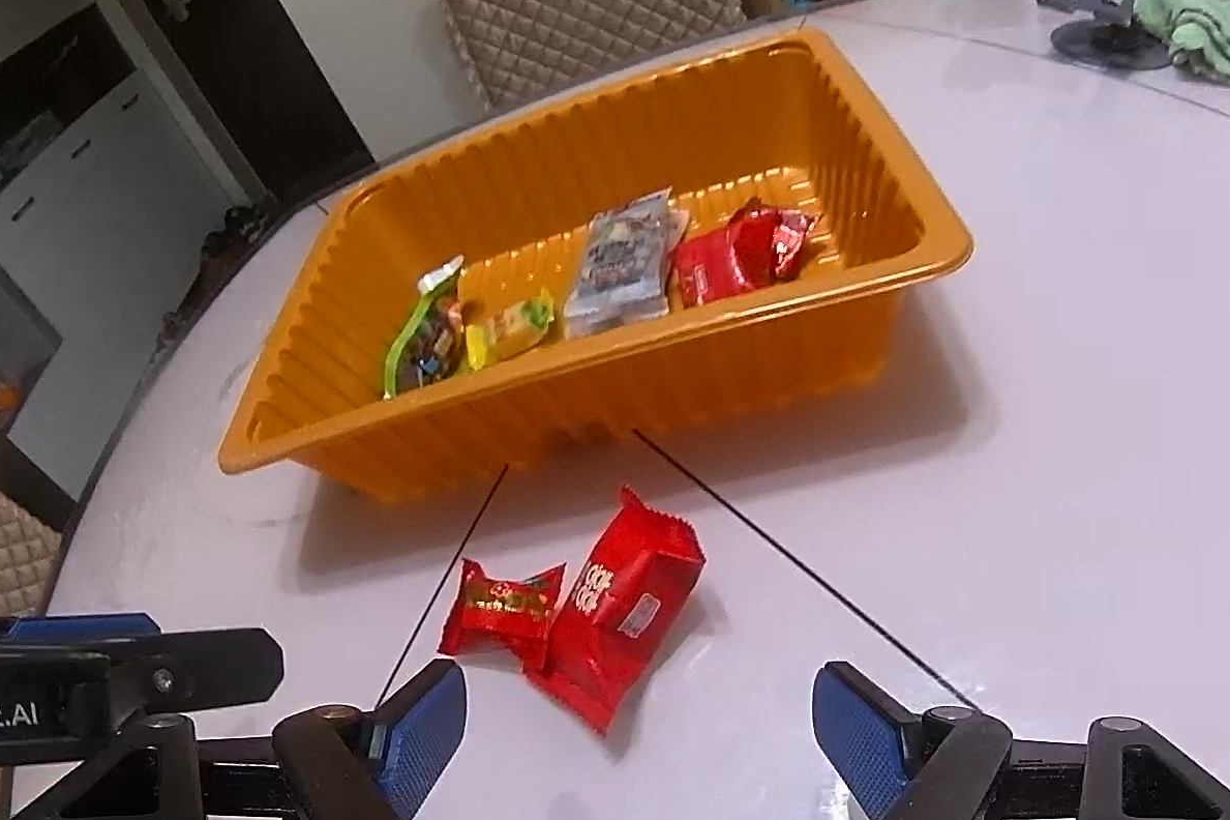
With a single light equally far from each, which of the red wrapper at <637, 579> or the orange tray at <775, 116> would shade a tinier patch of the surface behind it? the red wrapper
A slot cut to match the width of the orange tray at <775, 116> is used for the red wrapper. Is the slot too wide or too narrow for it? too wide
